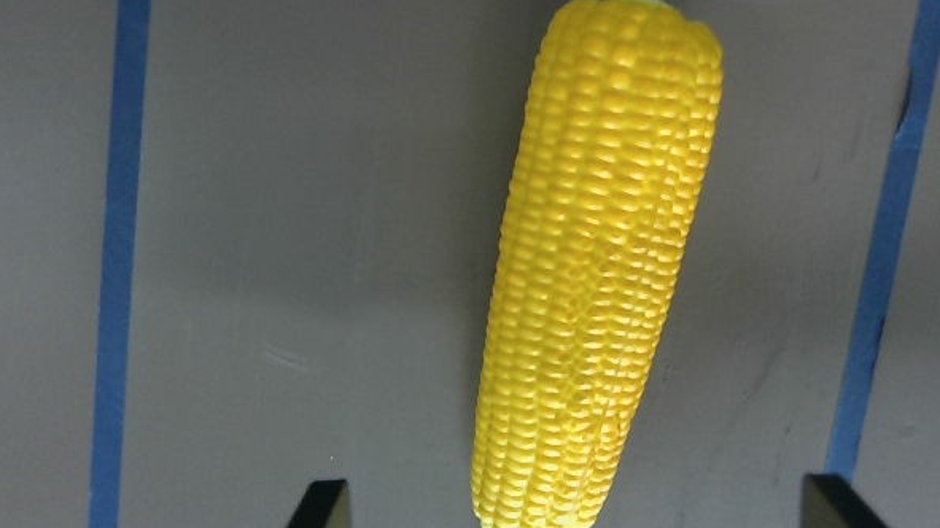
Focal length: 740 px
[request] Does the corn at (622,107) appear on the left or right relative to the tool tip?
[reply] right
[request] So how far away from us is the corn at (622,107) in this picture? Answer in mm.
[reply] 181
[request] how far is the corn at (622,107) off the gripper line vertically in the hand cam
Answer in mm.
[reply] up by 85
